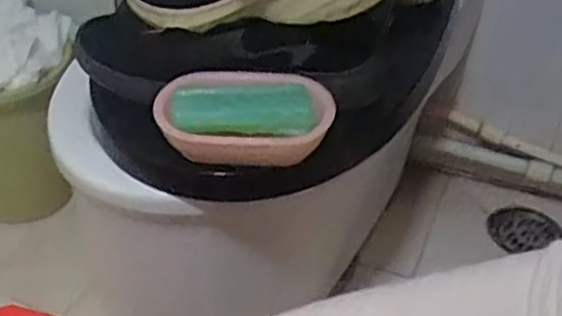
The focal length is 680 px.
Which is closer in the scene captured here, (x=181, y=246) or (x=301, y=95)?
(x=301, y=95)

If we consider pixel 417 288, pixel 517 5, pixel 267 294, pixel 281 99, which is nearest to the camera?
pixel 417 288

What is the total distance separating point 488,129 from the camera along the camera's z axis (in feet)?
4.051

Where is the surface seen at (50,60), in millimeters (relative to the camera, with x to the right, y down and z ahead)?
(-342, -145, 999)

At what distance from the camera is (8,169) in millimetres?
1009

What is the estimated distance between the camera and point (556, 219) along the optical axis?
1.234 m

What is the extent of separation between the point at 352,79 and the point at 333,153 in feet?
0.241

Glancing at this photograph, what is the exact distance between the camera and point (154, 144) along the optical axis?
605 millimetres

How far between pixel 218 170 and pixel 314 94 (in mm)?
104

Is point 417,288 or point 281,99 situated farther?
point 281,99

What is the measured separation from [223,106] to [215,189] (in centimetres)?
7.8

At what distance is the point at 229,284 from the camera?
0.704m

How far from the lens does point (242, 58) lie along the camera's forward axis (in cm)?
59.5

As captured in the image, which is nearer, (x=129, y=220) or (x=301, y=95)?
(x=301, y=95)

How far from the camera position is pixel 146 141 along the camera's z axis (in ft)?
1.995

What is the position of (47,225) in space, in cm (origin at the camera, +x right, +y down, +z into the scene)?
(-37.9, 10.9, 107.1)

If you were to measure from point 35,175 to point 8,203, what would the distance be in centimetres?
12.1

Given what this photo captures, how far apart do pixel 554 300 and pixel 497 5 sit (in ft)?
2.581

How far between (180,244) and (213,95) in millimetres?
172

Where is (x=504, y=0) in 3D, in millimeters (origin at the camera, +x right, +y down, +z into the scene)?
(317, -224, 1009)

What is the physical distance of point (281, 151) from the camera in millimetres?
546

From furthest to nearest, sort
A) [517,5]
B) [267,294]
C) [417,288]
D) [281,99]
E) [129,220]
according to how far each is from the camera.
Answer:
[517,5] > [267,294] > [129,220] > [281,99] > [417,288]

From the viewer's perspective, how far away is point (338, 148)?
640 mm
